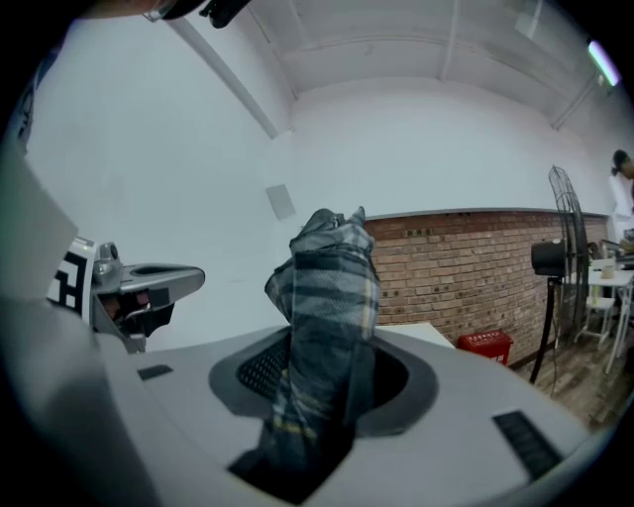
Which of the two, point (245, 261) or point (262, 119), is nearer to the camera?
point (245, 261)

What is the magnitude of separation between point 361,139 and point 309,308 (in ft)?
4.36

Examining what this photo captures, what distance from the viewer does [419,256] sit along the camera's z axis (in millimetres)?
937

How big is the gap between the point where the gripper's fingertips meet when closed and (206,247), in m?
0.60

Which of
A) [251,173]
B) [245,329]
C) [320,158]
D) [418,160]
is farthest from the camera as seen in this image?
[320,158]

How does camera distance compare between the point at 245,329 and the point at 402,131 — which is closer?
the point at 245,329

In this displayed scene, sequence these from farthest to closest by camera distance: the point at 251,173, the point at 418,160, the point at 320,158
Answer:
the point at 320,158 → the point at 418,160 → the point at 251,173

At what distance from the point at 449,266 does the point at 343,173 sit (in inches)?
39.74

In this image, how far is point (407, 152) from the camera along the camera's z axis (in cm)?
87.6

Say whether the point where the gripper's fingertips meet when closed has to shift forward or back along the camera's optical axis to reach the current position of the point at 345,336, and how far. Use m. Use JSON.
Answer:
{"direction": "back", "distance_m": 0.029}

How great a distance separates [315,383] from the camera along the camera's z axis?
0.07 metres

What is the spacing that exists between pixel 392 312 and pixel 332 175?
1.06 metres

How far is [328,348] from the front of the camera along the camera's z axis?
7.7cm

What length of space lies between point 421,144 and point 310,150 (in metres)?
0.88

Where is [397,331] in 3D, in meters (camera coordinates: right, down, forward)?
(0.404, 0.409, 0.679)

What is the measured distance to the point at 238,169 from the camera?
2.224 feet

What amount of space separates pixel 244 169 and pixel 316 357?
36.89 inches

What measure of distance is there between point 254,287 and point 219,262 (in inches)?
9.87

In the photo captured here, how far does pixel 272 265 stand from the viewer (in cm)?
94.3

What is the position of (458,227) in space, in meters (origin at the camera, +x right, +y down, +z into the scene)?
(1.017, -0.191, 0.866)

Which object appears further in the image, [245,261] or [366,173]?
[366,173]

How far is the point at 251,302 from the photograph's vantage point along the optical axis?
2.334 feet

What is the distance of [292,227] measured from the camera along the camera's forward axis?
1.00 meters

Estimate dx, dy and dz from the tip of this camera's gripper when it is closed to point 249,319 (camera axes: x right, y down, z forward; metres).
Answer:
(-0.350, 0.280, 0.568)

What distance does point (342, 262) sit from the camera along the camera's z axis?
0.277 ft

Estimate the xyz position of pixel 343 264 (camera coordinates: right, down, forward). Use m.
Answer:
(0.013, 0.007, 0.084)

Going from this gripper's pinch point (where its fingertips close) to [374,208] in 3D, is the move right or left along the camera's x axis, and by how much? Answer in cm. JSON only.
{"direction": "right", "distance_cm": 35.9}
